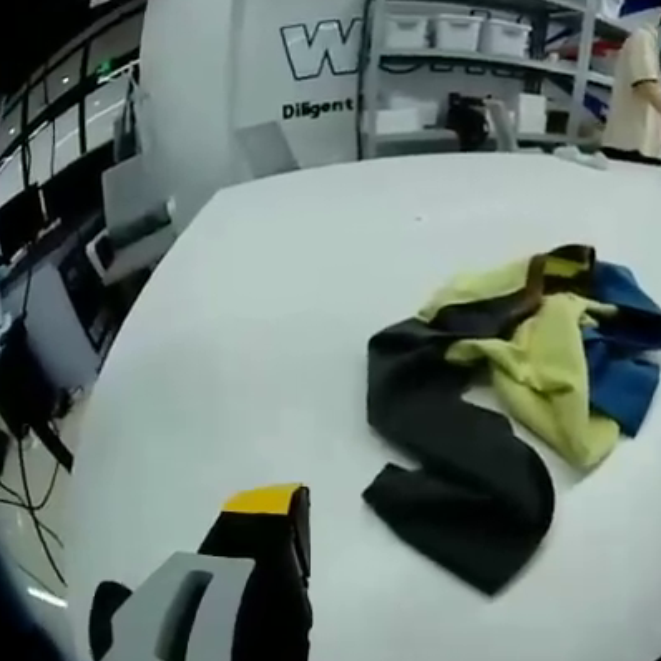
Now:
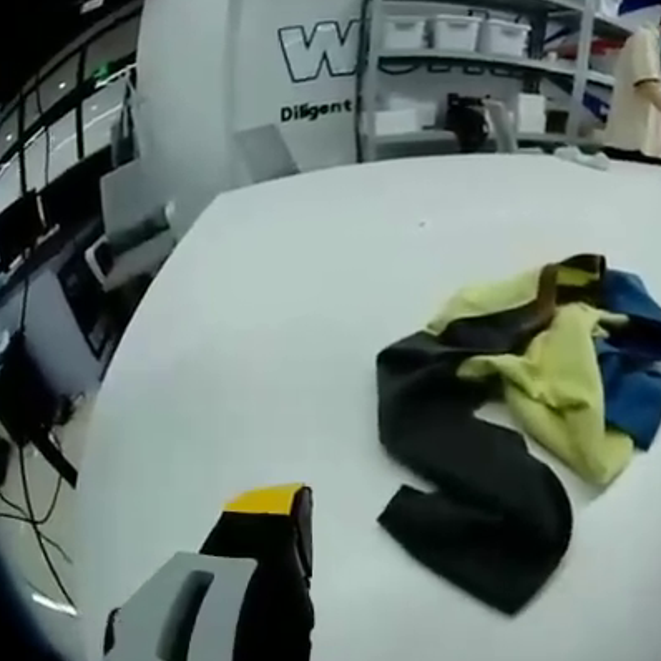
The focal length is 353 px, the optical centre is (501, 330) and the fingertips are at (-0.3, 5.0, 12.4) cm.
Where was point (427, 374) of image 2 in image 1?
[416, 357]
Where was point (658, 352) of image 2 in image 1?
[646, 341]
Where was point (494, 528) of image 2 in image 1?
[477, 507]
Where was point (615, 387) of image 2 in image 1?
[601, 373]
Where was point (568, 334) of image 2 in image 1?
[555, 321]
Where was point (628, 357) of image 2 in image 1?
[615, 345]
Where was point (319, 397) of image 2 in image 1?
[312, 382]
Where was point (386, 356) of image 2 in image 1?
[377, 340]
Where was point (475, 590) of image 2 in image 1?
[458, 569]
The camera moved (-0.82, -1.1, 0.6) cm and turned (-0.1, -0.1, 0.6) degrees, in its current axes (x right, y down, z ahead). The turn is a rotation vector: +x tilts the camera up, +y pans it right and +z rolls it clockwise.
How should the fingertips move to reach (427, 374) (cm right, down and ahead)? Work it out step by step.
In image 1: (416, 357)
Lens distortion: small
Corrected for the turn = (416, 357) rotated by (0.1, 0.1, -0.6) degrees = (417, 357)
Shift in y = 357 - 374 = -17 px
Pixels from centre = 357 - 330 = 27 px
Depth = (focal length · move down - pixels from centre · move ahead) / shift = (353 · (-1.1) - 27 · 0.6) / (-17) = (-388.3 - 16.2) / (-17) = -404.5 / (-17) = 23.8 cm
Right of the camera ≈ -5.1 cm
Down from the camera ≈ 3.1 cm
Offset = (right, down, depth) - fingertips = (-5.1, 3.1, 23.8) - (-0.3, 5.0, 12.4) = (-4.8, -1.9, 11.4) cm
Between the fingers? no
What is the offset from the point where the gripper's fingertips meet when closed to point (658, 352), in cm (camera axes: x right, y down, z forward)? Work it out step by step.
In image 1: (646, 341)
Lens distortion: too large to triangulate
Depth by eye ≈ 29.6 cm
Right of the camera ≈ 14.2 cm
Down from the camera ≈ 2.0 cm
Offset = (right, down, depth) - fingertips = (14.2, 2.0, 29.6) - (-0.3, 5.0, 12.4) = (14.5, -3.0, 17.2) cm
Between the fingers? no
